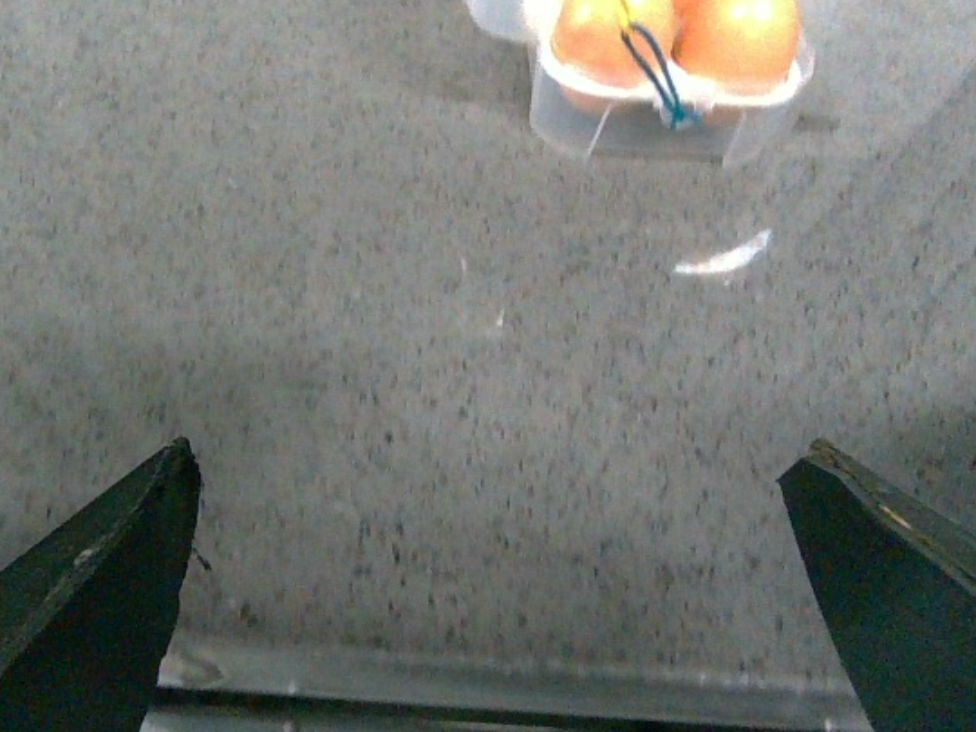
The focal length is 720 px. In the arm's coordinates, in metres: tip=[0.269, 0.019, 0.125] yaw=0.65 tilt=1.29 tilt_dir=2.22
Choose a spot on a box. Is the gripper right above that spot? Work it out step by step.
Box: at (610, 127)
Spot straight below the gripper: (457, 669)
Error right in the image ≈ 0.058 m
Error up in the image ≈ 0.176 m
Image right, in the arm's axes = (cos(yaw), sin(yaw)) = (cos(0.65), sin(0.65)) = (0.796, 0.605)
Image up, in the arm's axes = (-sin(yaw), cos(yaw)) = (-0.605, 0.796)
Move = error right × image right + error up × image up = 0.058 × (0.796, 0.605) + 0.176 × (-0.605, 0.796) = (-0.060, 0.175) m
New position = tip + move = (0.269, 0.019) + (-0.060, 0.175) = (0.209, 0.194) m
Distance to move = √((-0.060)² + 0.175²) = 0.185 m
Lined up (within 0.02 m)? 0.185 ≥ 0.02, so no
